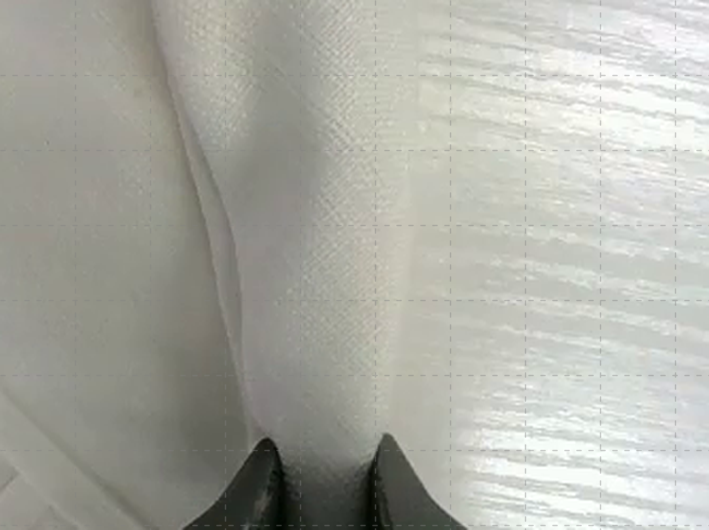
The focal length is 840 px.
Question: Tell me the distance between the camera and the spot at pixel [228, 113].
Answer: 13.6 cm

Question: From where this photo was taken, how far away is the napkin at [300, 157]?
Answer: 13.7 cm

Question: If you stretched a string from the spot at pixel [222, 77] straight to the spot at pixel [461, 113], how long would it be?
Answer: 4.0 cm

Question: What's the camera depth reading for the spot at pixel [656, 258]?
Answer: 14.7 cm

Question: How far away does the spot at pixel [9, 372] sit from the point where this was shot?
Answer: 14.8 cm

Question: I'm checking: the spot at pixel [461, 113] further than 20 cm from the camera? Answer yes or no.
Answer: no

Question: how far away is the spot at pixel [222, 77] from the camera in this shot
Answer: 13.5 cm

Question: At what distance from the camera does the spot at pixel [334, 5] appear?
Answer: 13.5 cm

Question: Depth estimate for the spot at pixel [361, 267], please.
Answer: 13.8 cm

